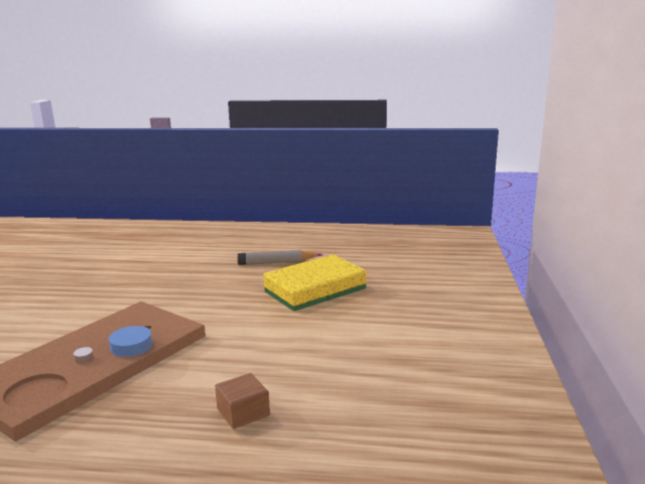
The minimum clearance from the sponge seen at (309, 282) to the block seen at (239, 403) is 6.6in.
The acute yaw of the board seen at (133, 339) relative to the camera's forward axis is 36°.
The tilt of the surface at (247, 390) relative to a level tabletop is 1°.
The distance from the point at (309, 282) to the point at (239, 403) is 9.3in.
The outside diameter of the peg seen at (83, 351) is 0.7in.
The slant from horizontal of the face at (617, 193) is 90°.
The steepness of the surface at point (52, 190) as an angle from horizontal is 90°.
